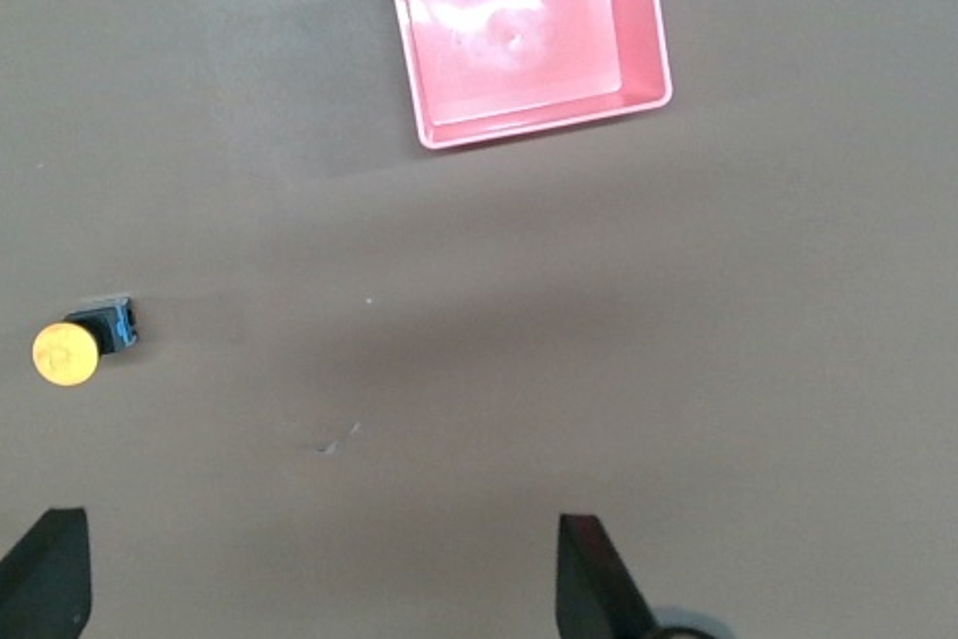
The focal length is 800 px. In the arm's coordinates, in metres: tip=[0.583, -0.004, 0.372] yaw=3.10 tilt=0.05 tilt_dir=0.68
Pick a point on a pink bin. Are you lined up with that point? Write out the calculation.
Pink bin: at (532, 25)
Spot straight below the gripper: (382, 250)
Gap right in the picture ~ 0.098 m
Gap up in the picture ~ 0.145 m
Picture right, in the arm's axes = (cos(yaw), sin(yaw)) = (cos(3.10), sin(3.10)) = (-0.999, 0.042)
Picture up, in the arm's axes = (-sin(yaw), cos(yaw)) = (-0.042, -0.999)
Move = gap right * picture right + gap up * picture up = 0.098 * (-0.999, 0.042) + 0.145 * (-0.042, -0.999) = (-0.104, -0.141) m
New position = tip + move = (0.583, -0.004) + (-0.104, -0.141) = (0.479, -0.145) m
Length of the move = sqrt((-0.104)**2 + (-0.141)**2) = 0.175 m
Lined up (within 0.02 m)? 0.175 >= 0.02, so no
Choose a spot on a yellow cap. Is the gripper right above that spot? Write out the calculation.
Yellow cap: at (64, 353)
Spot straight below the gripper: (382, 250)
Gap right in the picture ~ -0.187 m
Gap up in the picture ~ -0.047 m
Picture right, in the arm's axes = (cos(yaw), sin(yaw)) = (cos(3.10), sin(3.10)) = (-0.999, 0.042)
Picture up, in the arm's axes = (-sin(yaw), cos(yaw)) = (-0.042, -0.999)
Move = gap right * picture right + gap up * picture up = -0.187 * (-0.999, 0.042) + (-0.047) * (-0.042, -0.999) = (0.189, 0.039) m
New position = tip + move = (0.583, -0.004) + (0.189, 0.039) = (0.772, 0.035) m
Length of the move = sqrt(0.189**2 + 0.039**2) = 0.193 m
Lined up (within 0.02 m)? 0.193 >= 0.02, so no
